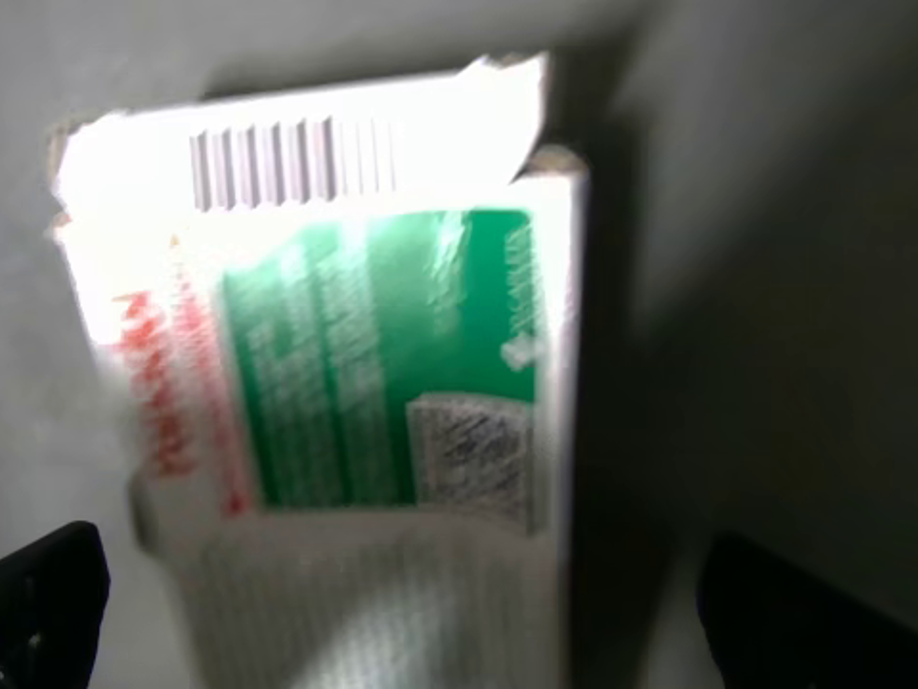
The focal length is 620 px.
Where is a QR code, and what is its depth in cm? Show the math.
Location: (469, 429)
Endpoints: (414, 462), (532, 462)
Size in pixels = 532 − 414 = 118 px
True size ≈ 1.2 cm
Depth = focal length × true size ÷ size in pixels = 620 × 1.2 ÷ 118 = 6.3 cm
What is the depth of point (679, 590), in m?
0.096
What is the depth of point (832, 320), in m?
0.078
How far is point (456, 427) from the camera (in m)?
0.064
